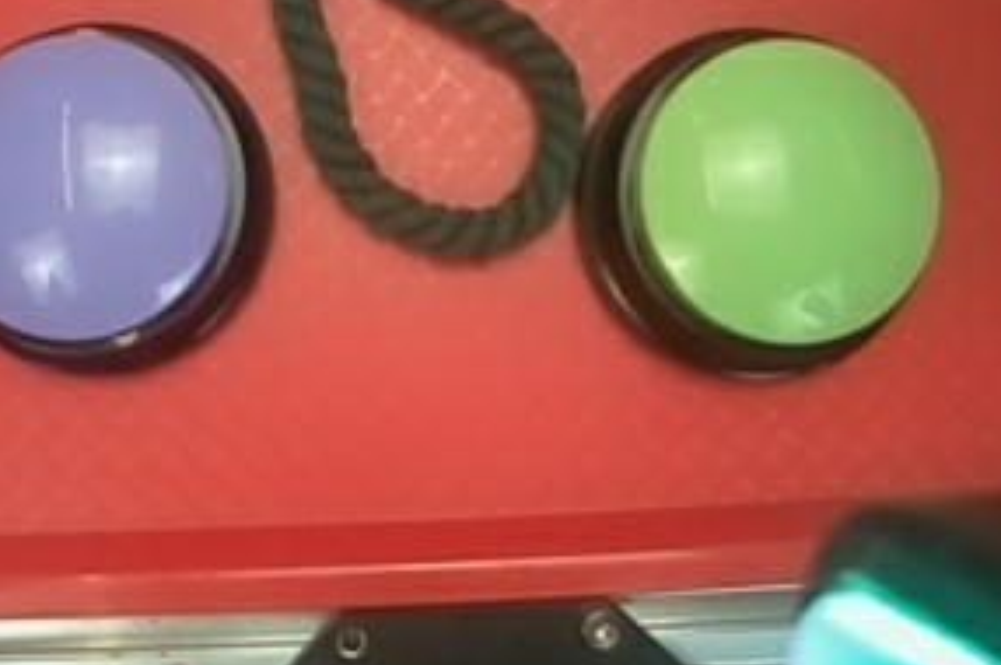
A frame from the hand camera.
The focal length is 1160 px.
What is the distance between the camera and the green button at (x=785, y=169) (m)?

approx. 0.262 m

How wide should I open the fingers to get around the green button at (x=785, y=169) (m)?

approx. 0.071 m

